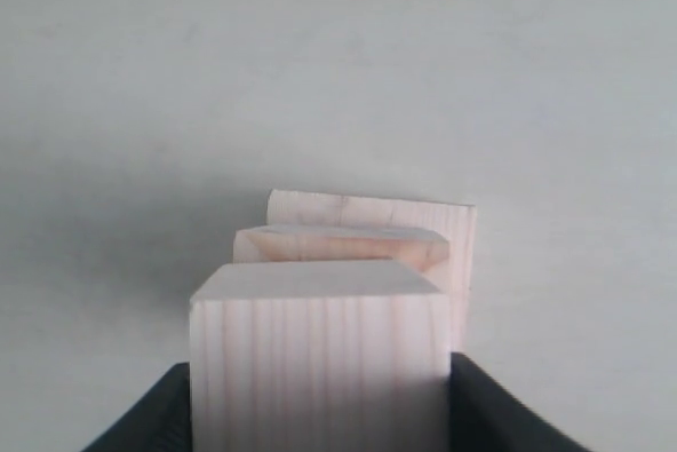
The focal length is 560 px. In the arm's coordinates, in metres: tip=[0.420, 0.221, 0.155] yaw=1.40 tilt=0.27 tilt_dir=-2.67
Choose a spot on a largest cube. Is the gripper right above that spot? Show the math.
Largest cube: at (319, 361)
Spot straight below the gripper: (316, 402)
Error right in the image ≈ 0.003 m
Error up in the image ≈ 0.015 m
Image right, in the arm's axes = (cos(yaw), sin(yaw)) = (cos(1.40), sin(1.40)) = (0.170, 0.985)
Image up, in the arm's axes = (-sin(yaw), cos(yaw)) = (-0.985, 0.170)
Move = error right × image right + error up × image up = 0.003 × (0.170, 0.985) + 0.015 × (-0.985, 0.170) = (-0.014, 0.006) m
New position = tip + move = (0.420, 0.221) + (-0.014, 0.006) = (0.406, 0.227) m
Distance to move = √((-0.014)² + 0.006²) = 0.015 m
Lined up (within 0.02 m)? 0.015 < 0.02, so yes
